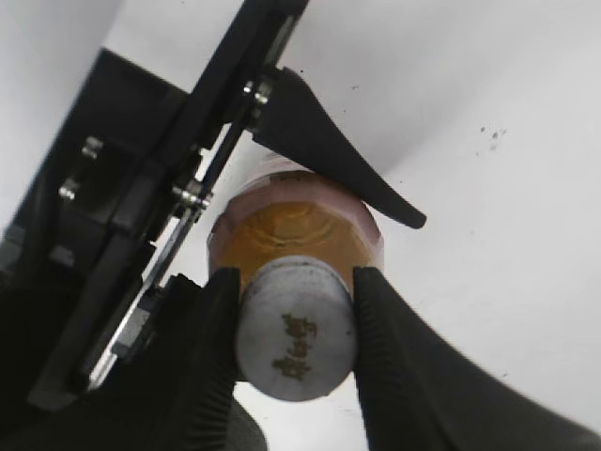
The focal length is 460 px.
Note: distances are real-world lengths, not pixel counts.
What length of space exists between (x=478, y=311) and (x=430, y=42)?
193mm

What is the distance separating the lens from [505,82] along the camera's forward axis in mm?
312

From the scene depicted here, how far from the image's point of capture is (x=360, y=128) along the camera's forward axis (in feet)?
1.032

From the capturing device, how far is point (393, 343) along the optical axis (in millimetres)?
83

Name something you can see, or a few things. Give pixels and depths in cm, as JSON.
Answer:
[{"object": "white-grey cap", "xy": [296, 329], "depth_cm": 10.1}]

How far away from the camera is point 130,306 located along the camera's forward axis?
0.148 m

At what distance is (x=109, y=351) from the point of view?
0.488 feet

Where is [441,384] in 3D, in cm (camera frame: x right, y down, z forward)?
(2.1, 2.7, 7.0)

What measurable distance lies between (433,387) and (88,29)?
311mm

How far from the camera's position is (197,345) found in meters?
0.082

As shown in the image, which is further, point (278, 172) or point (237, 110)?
point (278, 172)

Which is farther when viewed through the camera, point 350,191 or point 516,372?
point 516,372

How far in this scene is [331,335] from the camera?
10.2 cm

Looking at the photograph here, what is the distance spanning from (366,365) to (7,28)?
12.56 inches

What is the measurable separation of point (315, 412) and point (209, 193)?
0.903ft

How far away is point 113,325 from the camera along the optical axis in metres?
0.145

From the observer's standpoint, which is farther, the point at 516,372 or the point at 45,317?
the point at 516,372

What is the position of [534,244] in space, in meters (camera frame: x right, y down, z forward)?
(0.166, 0.026, 0.332)
